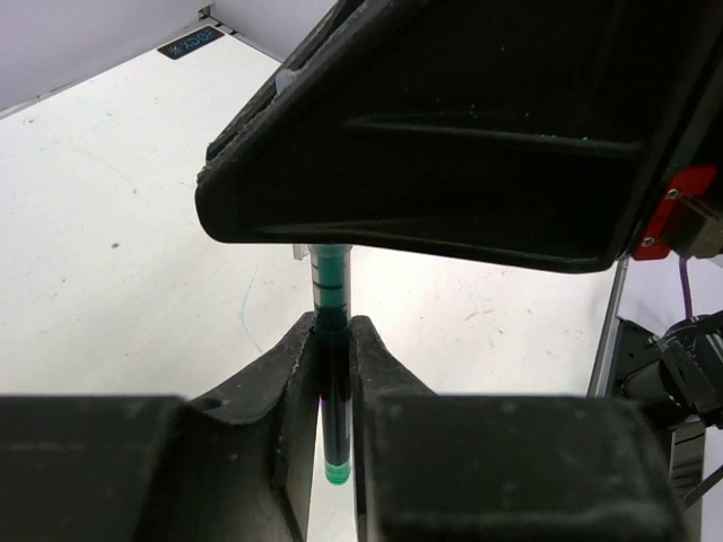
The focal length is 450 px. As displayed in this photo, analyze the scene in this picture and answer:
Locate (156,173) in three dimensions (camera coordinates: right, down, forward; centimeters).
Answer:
(-22.0, -11.4, 49.5)

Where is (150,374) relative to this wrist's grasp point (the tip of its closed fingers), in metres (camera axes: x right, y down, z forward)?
(-0.166, 0.067, 0.224)

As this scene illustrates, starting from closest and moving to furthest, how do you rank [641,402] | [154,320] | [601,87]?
[601,87] → [154,320] → [641,402]

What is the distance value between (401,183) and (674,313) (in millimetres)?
613

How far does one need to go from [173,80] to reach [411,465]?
668 mm

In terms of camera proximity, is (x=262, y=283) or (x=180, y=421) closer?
(x=180, y=421)

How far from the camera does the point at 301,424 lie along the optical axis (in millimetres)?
100

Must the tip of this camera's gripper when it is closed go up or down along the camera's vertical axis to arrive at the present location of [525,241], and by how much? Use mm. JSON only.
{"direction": "up", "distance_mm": 23}

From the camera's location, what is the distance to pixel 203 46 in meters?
0.647

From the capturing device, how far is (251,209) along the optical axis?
0.085 metres

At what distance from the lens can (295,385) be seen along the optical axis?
0.294 feet

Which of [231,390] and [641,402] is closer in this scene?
[231,390]

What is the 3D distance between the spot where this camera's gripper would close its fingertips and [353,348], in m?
0.038

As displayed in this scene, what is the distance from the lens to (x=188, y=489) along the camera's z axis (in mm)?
44

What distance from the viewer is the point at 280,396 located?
3.15 inches

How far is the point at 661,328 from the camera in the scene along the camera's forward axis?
0.529 metres

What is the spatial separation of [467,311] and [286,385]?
0.421 m

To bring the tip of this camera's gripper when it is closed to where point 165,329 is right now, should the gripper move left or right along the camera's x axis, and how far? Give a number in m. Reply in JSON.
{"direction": "left", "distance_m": 0.164}

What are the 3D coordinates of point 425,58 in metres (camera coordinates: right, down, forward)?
(0.012, -0.035, 0.070)

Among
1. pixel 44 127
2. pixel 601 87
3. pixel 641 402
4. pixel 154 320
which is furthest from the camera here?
pixel 44 127

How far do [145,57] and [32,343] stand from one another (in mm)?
432

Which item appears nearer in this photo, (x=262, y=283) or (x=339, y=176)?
(x=339, y=176)

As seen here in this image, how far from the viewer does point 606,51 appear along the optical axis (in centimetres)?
7.1

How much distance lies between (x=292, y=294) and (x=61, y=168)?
0.285 metres

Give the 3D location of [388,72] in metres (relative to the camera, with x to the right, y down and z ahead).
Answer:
(0.006, -0.033, 0.071)

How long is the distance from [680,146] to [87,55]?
703 millimetres

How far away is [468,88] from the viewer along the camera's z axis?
2.88 inches
